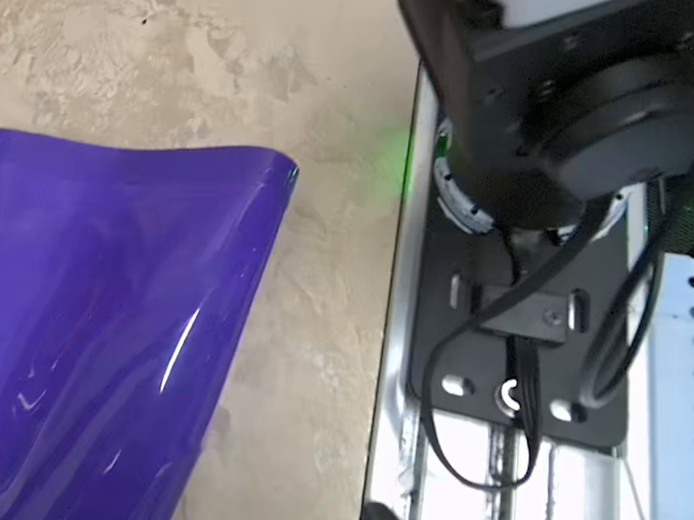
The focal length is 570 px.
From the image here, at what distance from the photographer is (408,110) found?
29.0 centimetres

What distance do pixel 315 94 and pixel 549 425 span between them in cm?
16.6

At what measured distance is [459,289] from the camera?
25.1 centimetres

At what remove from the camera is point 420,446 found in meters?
0.243

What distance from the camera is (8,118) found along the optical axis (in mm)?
294

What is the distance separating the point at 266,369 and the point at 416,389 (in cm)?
6.0

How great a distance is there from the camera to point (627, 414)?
0.248 metres

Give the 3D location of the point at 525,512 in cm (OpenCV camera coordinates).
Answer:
(5.7, 8.3, 23.7)

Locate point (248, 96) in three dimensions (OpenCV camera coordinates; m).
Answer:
(-0.052, -0.081, 0.294)

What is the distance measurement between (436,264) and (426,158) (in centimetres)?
5.2

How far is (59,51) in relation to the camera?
0.309m

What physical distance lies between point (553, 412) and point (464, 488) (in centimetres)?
4.1

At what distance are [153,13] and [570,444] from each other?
0.283m

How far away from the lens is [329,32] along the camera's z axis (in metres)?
0.306

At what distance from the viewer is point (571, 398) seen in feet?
0.802

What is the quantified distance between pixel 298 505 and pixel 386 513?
145 millimetres

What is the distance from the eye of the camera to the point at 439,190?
0.264 meters

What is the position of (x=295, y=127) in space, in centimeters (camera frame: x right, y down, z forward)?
(-2.7, -6.3, 28.8)
